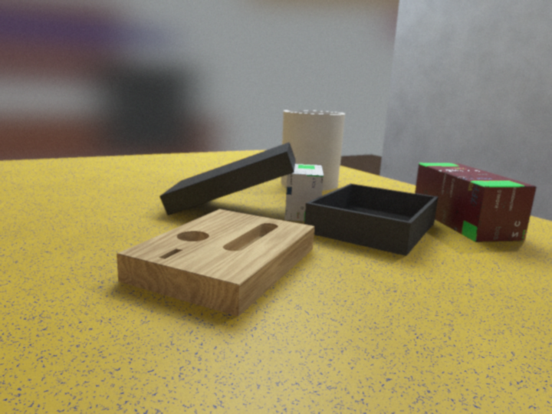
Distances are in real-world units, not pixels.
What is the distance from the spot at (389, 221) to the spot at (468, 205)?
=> About 9 cm
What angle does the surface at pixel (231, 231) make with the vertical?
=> About 90 degrees
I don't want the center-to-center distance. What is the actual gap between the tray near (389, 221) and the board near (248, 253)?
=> About 3 cm
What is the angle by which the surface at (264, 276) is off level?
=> About 90 degrees
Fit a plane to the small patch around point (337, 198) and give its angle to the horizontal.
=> About 90 degrees
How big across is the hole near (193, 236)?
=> About 2 cm
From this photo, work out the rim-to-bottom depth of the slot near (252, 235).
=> About 1 cm
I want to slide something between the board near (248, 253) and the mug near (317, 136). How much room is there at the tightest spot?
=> About 19 cm
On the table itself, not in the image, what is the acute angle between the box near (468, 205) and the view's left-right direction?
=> About 79 degrees
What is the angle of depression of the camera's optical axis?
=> About 16 degrees
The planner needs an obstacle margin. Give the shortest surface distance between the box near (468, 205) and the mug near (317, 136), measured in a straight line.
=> About 11 cm
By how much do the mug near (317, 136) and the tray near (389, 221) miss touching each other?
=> About 8 cm
